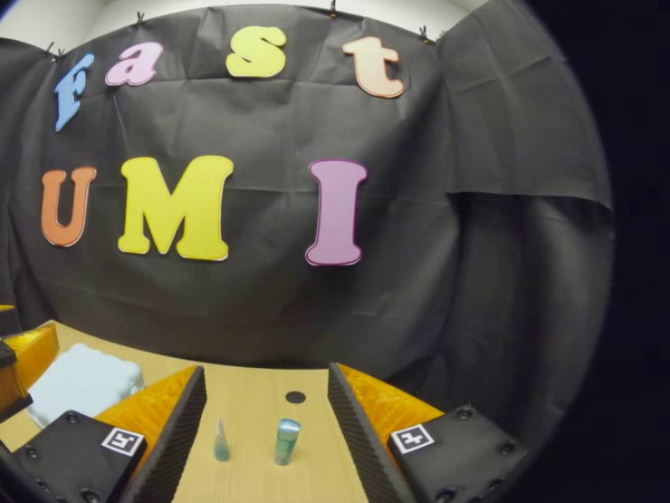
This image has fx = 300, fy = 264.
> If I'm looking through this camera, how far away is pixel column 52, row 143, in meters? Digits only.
0.642
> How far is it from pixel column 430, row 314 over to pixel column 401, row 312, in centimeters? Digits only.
12.0
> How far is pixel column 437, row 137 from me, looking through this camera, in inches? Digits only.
35.8
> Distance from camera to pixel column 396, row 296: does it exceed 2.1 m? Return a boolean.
false
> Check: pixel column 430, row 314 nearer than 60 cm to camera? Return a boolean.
false
